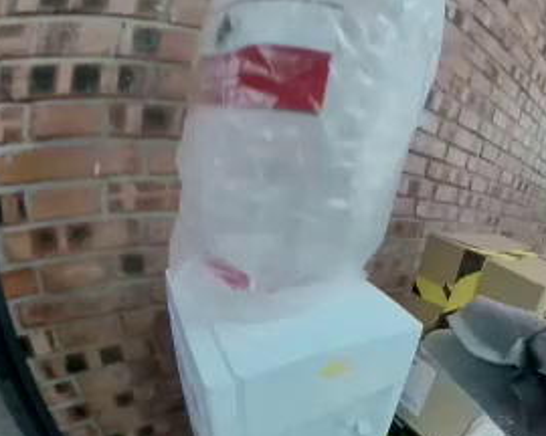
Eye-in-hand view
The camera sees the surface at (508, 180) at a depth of 914 millimeters.
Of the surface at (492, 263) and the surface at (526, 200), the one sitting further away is the surface at (526, 200).
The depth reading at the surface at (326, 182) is 328 millimeters.
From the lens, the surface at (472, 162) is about 818 millimeters away.
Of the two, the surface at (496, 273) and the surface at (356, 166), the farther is the surface at (496, 273).
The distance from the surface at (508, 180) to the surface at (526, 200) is 220 millimeters.
